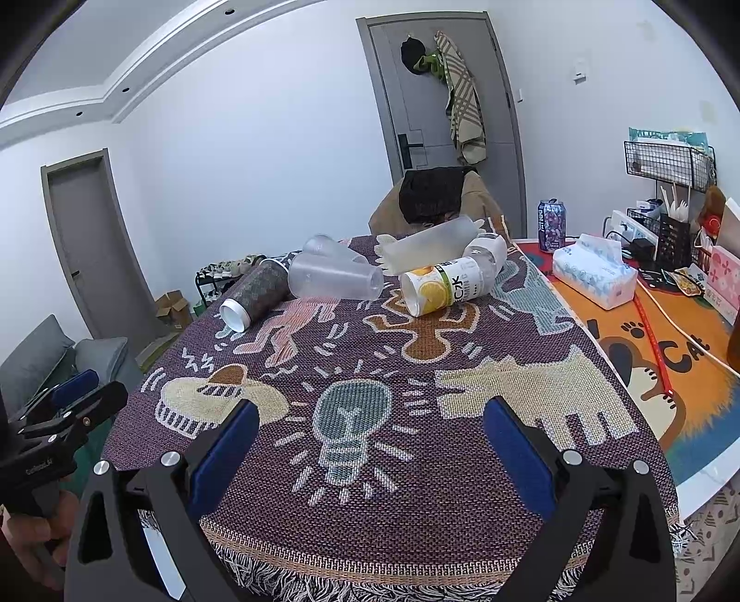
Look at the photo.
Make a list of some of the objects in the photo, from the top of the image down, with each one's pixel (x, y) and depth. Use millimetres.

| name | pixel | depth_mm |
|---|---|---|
| purple soda can | [551, 213] | 479 |
| clear plastic cup | [447, 241] | 545 |
| clear plastic cup | [323, 245] | 593 |
| tissue pack | [594, 266] | 334 |
| clear plastic cup | [310, 274] | 492 |
| cardboard box | [173, 310] | 2313 |
| patterned tablecloth | [372, 472] | 214 |

